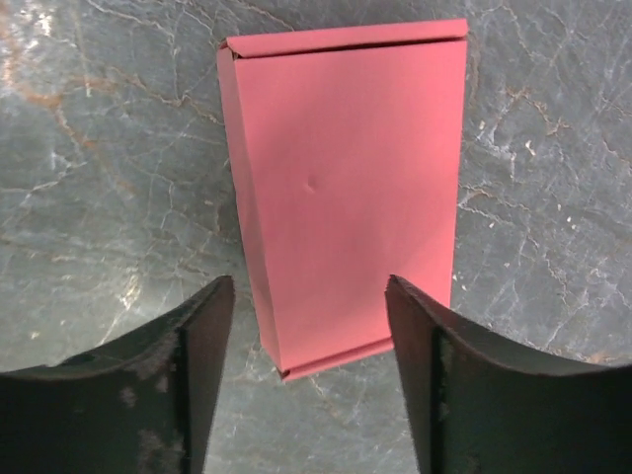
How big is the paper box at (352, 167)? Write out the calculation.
Real size ≈ 12.6 cm
Edges: (341, 27), (368, 355)
Apparent size = sqrt((368 - 341)^2 + (355 - 27)^2) = 329 px
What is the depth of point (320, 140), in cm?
12.6
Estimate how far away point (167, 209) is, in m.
0.144
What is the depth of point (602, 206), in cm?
22.2
